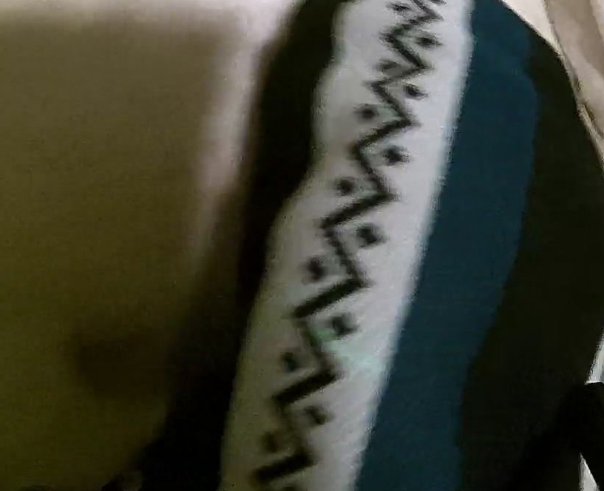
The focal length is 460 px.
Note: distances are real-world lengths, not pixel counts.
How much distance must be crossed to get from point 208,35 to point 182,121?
1.7 cm

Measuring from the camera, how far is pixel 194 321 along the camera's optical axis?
7.4 centimetres

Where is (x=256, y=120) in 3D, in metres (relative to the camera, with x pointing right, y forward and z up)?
(-0.009, 0.081, 0.023)

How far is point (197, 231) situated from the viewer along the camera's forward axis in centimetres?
7.4

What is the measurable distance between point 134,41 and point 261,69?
0.086 feet

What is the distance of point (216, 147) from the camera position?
0.075 metres

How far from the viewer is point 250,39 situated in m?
0.079

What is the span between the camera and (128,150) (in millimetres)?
65

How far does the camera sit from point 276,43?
0.274 feet

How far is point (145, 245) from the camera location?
6.8 cm

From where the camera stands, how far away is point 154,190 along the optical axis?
6.8 centimetres

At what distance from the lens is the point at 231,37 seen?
76mm

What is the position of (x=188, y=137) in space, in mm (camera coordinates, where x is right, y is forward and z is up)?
(-19, 72, 17)

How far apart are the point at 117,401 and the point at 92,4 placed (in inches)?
2.35

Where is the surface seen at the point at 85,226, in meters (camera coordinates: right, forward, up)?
(-0.032, 0.061, 0.003)
